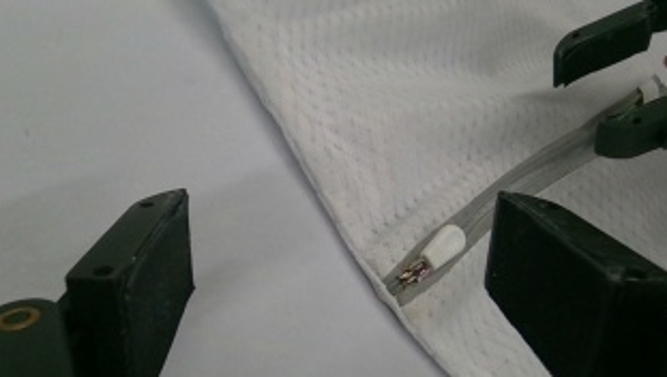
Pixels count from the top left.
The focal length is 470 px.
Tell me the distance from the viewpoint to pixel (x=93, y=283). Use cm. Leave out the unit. 6.3
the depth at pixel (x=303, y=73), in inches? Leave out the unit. 7.5
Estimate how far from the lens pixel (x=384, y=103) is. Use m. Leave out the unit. 0.203
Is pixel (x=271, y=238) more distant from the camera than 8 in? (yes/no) no
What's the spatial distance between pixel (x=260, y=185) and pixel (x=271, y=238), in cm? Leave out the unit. 2.0
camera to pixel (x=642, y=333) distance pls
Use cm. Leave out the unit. 7.3
